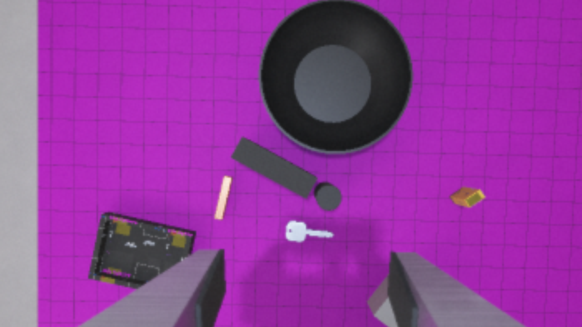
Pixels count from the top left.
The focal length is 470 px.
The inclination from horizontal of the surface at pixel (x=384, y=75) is 46°.
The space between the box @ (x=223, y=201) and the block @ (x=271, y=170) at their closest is 2.3 cm.
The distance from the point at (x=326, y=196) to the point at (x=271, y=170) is 6.2 cm.
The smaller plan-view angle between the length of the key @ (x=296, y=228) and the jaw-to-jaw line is 5°.
